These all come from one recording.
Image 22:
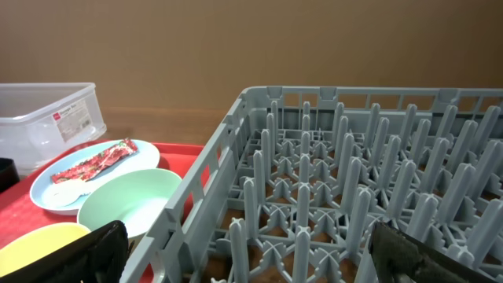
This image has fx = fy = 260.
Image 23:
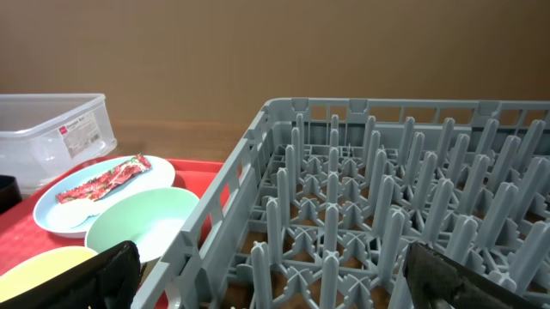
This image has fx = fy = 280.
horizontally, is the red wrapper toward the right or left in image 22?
Left.
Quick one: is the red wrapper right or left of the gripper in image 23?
Left.
